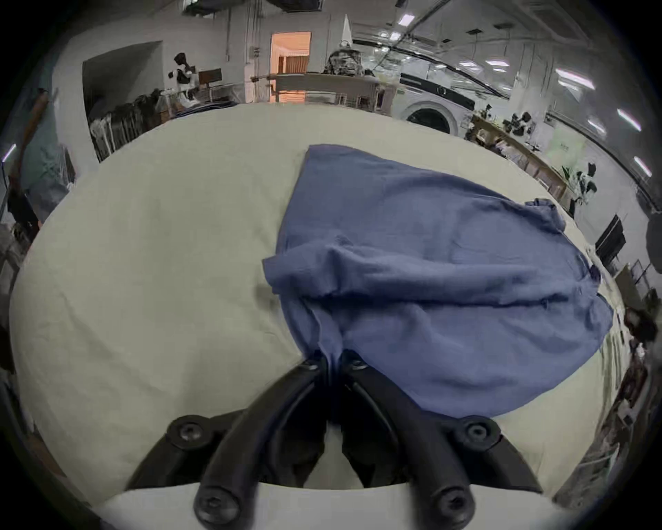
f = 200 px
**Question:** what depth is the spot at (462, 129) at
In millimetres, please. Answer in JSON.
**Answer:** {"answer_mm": 989}

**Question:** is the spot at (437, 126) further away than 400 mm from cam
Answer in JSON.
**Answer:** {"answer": true}

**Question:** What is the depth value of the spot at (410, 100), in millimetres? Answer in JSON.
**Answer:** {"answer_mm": 926}

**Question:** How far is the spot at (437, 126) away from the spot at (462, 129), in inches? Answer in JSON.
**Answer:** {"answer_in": 7.7}

